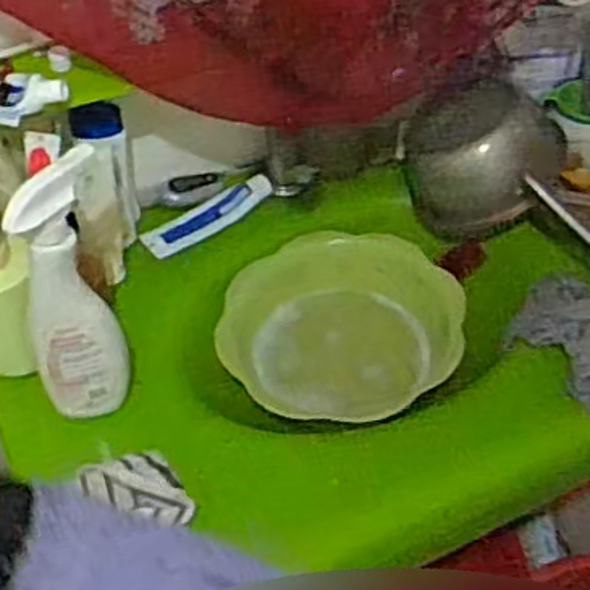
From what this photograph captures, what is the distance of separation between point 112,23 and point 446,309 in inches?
18.07

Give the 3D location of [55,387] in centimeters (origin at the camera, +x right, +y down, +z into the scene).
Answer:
(-21.8, 8.4, 84.5)

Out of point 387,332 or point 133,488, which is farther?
point 387,332

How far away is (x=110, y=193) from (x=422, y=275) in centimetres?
35.1

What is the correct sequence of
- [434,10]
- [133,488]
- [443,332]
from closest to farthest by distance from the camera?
[133,488]
[434,10]
[443,332]

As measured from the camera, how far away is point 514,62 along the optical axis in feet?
3.662

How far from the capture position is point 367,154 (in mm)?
1124

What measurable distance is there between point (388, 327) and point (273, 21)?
36.9 centimetres

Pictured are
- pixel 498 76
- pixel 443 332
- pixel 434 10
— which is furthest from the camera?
pixel 498 76

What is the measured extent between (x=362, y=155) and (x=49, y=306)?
493mm

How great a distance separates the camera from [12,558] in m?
0.398

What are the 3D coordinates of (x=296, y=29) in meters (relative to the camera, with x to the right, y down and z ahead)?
(0.002, -0.256, 0.871)

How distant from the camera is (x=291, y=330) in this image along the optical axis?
104.4 centimetres

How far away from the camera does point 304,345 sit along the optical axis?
104.0 centimetres

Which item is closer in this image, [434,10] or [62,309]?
[62,309]

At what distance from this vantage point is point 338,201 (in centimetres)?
117.6

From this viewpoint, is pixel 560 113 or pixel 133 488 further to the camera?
pixel 560 113

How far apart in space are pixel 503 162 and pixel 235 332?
349 mm

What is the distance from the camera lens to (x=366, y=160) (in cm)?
112.9

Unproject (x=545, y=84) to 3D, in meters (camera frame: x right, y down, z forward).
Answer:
(0.314, -0.264, 1.122)

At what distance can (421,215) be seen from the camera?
110.1 cm

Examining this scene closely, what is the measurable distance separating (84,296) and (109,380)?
4.24 inches

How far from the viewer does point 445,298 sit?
39.53 inches
